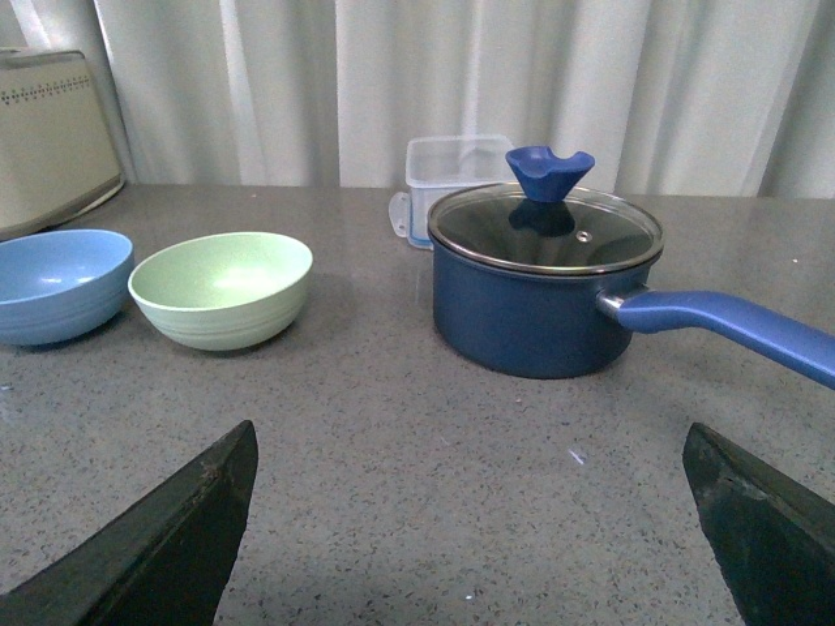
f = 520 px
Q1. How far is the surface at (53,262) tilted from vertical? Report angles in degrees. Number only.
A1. 28

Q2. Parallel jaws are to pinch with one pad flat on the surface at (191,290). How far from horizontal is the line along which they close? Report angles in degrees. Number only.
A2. 32

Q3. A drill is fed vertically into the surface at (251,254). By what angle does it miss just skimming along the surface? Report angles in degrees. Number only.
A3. 16

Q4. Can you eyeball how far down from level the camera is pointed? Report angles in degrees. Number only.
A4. 30

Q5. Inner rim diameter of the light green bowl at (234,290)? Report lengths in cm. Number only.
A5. 12.2

